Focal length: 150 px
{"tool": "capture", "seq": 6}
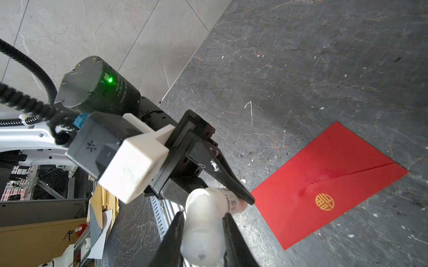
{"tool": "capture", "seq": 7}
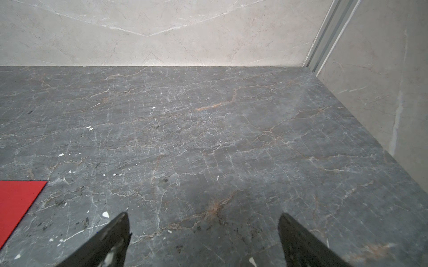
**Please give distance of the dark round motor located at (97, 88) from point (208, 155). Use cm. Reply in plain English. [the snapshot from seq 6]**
Approximately 12.2 centimetres.

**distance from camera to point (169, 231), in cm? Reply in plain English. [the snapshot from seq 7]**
Point (169, 231) sits about 15.8 centimetres away.

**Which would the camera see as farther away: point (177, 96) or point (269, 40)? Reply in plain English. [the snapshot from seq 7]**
Point (269, 40) is deeper.

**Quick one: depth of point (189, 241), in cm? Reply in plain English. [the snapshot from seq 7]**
Maybe 15.2 centimetres.

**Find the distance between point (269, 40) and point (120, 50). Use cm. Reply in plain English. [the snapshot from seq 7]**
Roughly 39.4 centimetres.

